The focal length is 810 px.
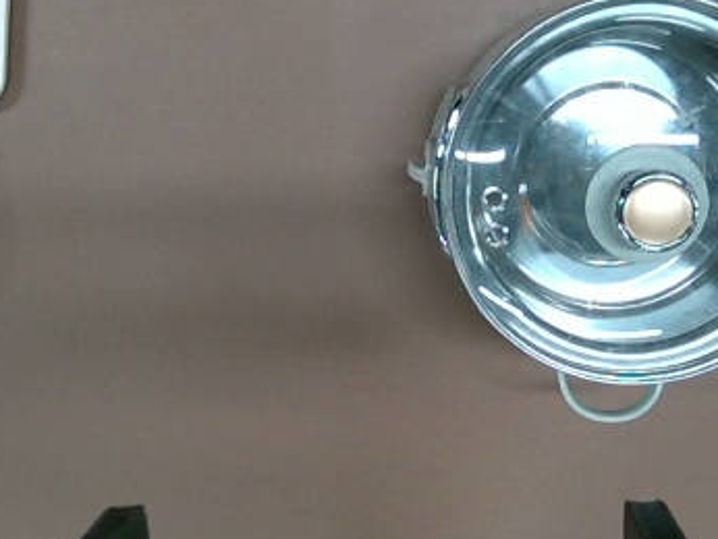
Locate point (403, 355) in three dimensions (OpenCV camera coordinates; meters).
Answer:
(0.037, 0.069, 0.653)

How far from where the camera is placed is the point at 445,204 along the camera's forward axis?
503 millimetres

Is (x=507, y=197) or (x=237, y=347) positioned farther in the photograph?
(x=237, y=347)

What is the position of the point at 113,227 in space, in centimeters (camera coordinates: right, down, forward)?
(-19.4, -3.5, 66.0)

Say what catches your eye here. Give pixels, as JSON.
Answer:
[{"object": "glass lid", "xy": [644, 212]}]

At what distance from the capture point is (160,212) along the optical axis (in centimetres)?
65.2

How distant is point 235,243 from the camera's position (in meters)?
0.65

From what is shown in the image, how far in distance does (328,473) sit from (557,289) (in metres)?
0.26

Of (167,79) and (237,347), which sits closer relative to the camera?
(167,79)

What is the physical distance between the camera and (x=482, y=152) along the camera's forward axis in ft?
1.71

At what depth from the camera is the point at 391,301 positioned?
25.36 inches

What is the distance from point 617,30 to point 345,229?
261mm

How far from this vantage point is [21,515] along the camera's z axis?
2.404ft

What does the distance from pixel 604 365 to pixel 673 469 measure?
201 mm

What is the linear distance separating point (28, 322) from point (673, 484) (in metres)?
0.55

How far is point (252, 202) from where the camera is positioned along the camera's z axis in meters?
0.64

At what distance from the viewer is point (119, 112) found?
63.8 cm

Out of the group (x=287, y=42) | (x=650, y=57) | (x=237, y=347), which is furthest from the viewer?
(x=237, y=347)
